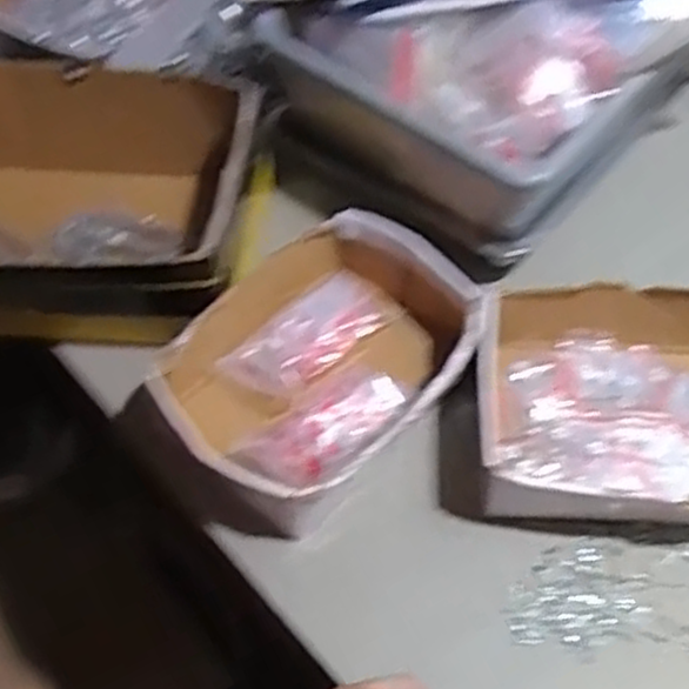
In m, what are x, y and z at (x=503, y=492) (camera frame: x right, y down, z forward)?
(0.114, 0.106, 0.625)

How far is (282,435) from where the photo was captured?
638 mm

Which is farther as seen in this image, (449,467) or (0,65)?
(0,65)

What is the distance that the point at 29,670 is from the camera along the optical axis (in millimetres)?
1143

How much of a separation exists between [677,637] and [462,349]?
24.2 centimetres

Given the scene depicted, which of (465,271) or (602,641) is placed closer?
(602,641)

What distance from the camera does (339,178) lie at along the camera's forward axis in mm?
834

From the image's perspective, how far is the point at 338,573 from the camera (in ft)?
2.002

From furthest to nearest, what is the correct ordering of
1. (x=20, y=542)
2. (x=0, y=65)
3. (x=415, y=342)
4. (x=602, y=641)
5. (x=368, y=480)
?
(x=20, y=542) > (x=0, y=65) > (x=415, y=342) > (x=368, y=480) > (x=602, y=641)

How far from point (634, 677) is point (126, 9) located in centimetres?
71.0

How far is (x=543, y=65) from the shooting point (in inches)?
27.38

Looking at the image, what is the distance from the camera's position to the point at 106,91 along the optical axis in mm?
812

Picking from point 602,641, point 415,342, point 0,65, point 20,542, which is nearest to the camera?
point 602,641

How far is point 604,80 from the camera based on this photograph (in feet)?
2.311

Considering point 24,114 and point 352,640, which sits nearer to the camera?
point 352,640

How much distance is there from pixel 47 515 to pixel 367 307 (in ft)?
2.011

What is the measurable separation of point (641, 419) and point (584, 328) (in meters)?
0.091

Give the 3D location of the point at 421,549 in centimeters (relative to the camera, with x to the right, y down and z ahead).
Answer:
(5.5, 14.5, 61.8)

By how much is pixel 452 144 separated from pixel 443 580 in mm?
351

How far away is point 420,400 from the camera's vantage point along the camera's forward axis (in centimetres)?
62.2

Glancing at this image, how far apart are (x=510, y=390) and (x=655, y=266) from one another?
174 mm

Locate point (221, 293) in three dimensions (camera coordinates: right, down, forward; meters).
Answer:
(-0.092, -0.038, 0.676)

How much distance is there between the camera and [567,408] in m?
0.671
